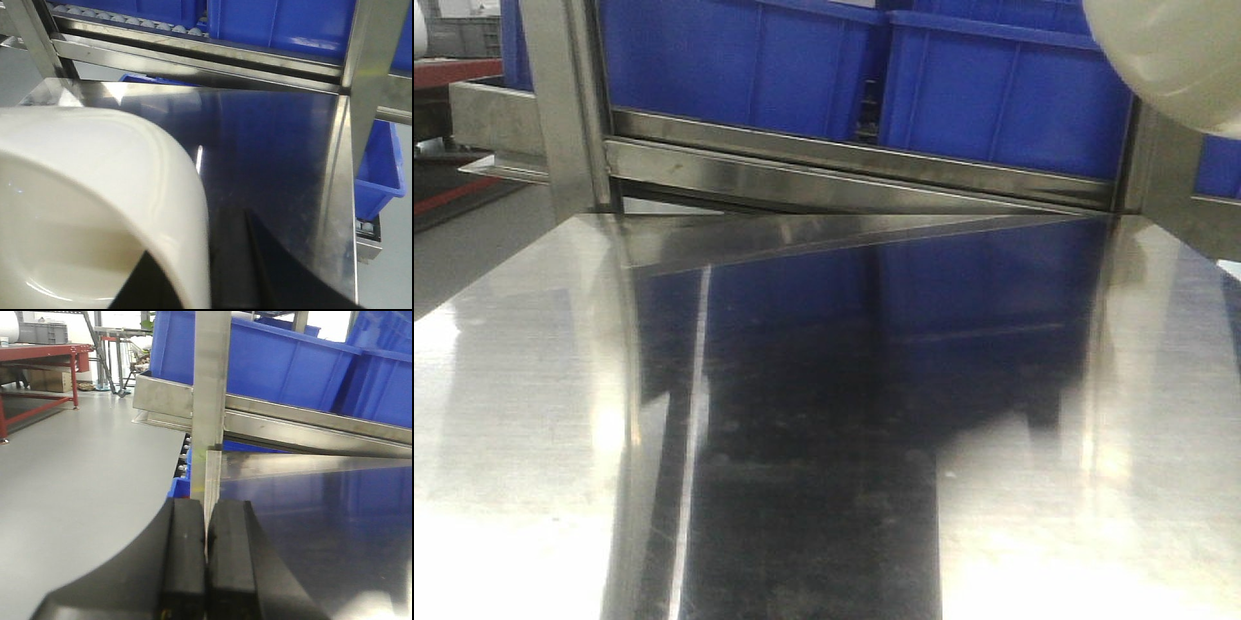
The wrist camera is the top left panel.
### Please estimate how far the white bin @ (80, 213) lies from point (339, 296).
Roughly 0.12 m in a straight line.

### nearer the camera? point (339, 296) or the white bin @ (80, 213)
It looks like point (339, 296) is nearer.

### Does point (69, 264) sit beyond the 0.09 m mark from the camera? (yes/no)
yes

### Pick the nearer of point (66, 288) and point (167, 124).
Point (66, 288) is nearer the lens.

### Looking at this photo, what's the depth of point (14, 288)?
I'd say 0.15 m.

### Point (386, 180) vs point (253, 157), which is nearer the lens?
That's point (253, 157).

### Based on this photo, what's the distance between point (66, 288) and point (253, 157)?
Somewhere around 0.34 m.

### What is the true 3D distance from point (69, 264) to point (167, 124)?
approx 0.39 m

